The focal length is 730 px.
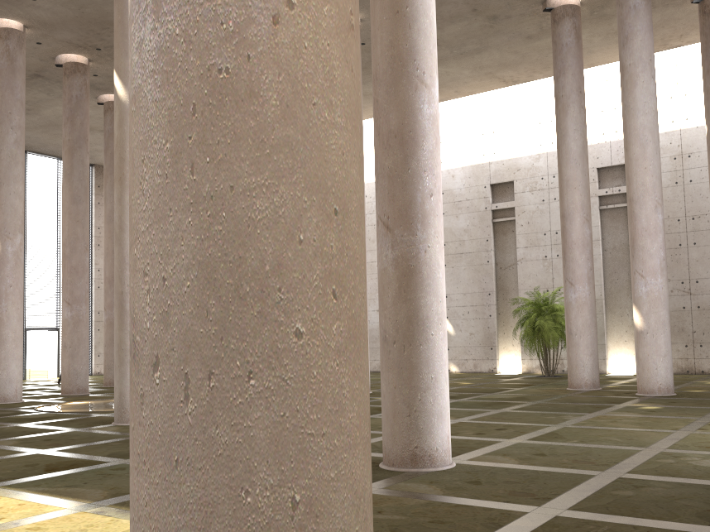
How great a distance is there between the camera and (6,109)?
20183 millimetres

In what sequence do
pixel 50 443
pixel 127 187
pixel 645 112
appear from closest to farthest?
pixel 50 443 < pixel 127 187 < pixel 645 112

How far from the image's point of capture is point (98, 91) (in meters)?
26.3

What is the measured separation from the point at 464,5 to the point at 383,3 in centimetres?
1249

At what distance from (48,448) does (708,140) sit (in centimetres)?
1757

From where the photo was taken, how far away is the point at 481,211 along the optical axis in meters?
29.0

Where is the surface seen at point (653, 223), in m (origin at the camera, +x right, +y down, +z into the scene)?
(6.93, -0.98, 17.07)

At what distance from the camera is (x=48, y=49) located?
22.5m

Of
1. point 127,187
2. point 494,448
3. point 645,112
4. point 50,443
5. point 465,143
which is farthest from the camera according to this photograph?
point 465,143

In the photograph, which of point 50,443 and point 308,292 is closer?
point 308,292

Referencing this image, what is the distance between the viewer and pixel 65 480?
26.7 feet

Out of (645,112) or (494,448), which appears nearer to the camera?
(494,448)

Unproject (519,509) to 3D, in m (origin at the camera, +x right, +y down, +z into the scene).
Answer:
(1.41, 2.08, 6.24)

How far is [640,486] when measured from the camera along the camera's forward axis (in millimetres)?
7007

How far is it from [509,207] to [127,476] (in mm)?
22263

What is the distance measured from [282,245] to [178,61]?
2.11 ft

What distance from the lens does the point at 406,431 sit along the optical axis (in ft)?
26.9

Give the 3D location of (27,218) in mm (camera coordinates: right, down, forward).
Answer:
(-15101, -2173, 33914)

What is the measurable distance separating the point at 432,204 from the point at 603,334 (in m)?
19.4

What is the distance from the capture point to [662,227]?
1716cm

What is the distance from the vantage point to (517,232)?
92.0 feet

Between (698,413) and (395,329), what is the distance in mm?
7590

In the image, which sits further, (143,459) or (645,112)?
(645,112)
